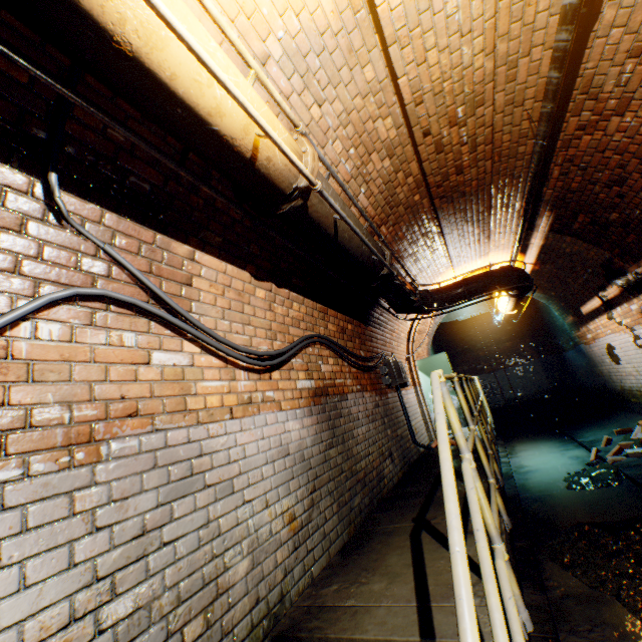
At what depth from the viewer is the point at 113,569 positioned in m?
1.39

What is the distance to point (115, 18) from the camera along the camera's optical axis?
3.65 ft

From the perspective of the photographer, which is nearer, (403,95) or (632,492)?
(403,95)

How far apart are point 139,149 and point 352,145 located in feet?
7.04

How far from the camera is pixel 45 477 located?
1286 mm

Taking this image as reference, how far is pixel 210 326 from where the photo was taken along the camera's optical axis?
2330mm

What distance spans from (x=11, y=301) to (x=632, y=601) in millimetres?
4909

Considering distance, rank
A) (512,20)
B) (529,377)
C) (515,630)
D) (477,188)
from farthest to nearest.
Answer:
(529,377) > (477,188) > (512,20) > (515,630)

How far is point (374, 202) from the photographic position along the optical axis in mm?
4211

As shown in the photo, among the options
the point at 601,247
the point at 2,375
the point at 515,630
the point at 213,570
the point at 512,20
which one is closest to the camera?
the point at 2,375

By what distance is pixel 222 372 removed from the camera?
2.32m

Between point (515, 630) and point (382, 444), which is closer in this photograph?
point (515, 630)

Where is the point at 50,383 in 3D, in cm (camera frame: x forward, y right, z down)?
(139, -117, 27)

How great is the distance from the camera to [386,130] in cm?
340

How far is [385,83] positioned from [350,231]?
139 cm

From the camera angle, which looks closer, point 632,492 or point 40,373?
point 40,373

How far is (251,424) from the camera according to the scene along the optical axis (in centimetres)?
244

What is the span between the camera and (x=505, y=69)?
10.1 feet

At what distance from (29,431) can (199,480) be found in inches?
35.6

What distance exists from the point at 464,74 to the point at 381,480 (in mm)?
4637

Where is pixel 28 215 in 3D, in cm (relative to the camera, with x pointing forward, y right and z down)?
(145, -132, -48)

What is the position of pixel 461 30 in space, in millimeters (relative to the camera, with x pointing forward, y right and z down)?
(2559, 1123, -2315)

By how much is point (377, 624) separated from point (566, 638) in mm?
2069
